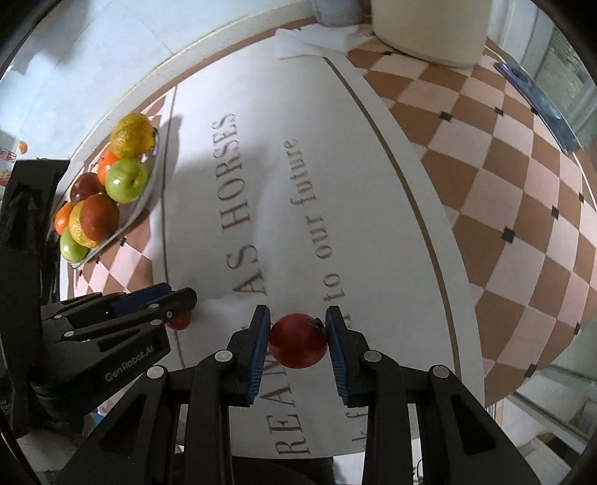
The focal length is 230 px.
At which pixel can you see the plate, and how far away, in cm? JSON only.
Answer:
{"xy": [149, 183], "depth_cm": 20.0}

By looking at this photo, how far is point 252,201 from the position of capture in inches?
7.32

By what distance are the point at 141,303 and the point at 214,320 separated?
6.3 cm

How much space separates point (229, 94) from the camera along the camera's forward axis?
8.91 inches

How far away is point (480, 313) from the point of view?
123 mm

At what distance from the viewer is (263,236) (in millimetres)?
177

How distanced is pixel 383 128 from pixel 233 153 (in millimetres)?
140

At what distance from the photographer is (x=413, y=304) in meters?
0.14

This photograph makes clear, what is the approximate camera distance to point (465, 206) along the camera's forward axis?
0.14m

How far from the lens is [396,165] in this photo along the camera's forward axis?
0.16m

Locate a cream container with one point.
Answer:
(428, 26)

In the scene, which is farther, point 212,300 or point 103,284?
point 103,284

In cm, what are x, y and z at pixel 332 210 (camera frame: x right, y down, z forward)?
(2.6, -3.2, 16.6)

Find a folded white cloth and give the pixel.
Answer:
(320, 37)

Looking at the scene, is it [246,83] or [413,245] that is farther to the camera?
[246,83]

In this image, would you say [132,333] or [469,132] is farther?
[469,132]

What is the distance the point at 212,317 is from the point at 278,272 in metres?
0.07

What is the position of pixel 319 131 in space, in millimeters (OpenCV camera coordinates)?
(20, -107, 182)

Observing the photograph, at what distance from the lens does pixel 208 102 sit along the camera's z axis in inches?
9.26

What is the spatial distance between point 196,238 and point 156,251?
0.188ft
